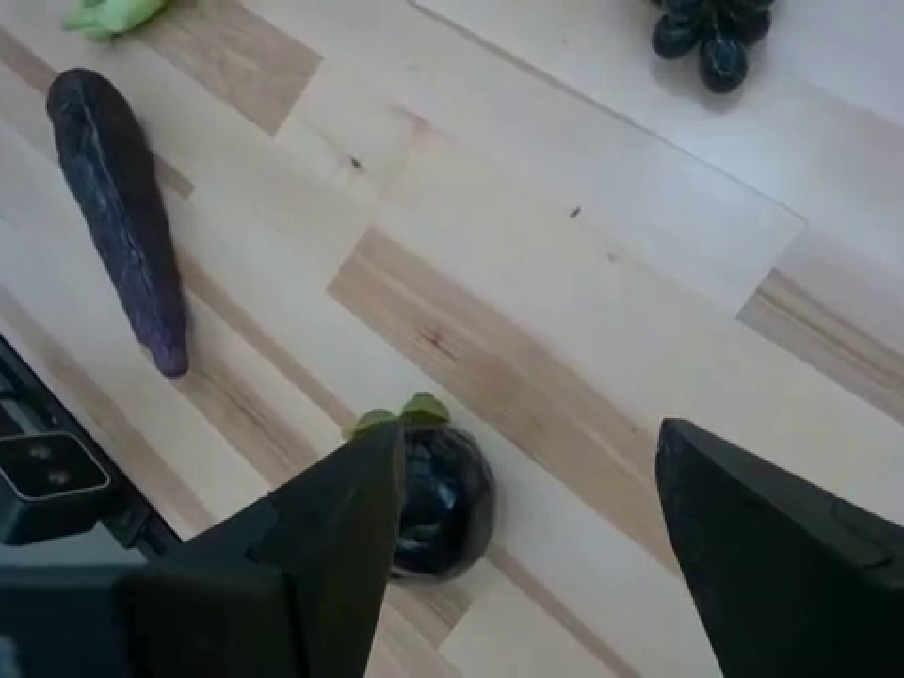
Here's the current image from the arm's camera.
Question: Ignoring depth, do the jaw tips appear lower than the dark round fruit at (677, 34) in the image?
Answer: yes

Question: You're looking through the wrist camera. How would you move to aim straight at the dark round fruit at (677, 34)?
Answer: 2.4 inches to the right, 3.2 inches up

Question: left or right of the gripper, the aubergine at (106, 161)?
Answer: left

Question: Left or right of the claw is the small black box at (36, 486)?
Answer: left

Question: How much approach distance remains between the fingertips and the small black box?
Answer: around 5.3 inches

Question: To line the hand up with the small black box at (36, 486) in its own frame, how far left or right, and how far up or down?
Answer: 8.2 inches to the left, 4.0 inches down

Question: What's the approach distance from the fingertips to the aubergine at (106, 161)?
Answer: around 8.4 inches

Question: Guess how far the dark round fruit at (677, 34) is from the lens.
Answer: around 8.7 inches

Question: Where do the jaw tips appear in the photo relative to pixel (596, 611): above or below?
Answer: above

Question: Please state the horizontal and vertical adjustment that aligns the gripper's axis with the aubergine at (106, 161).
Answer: 7.6 inches to the left, 1.3 inches up

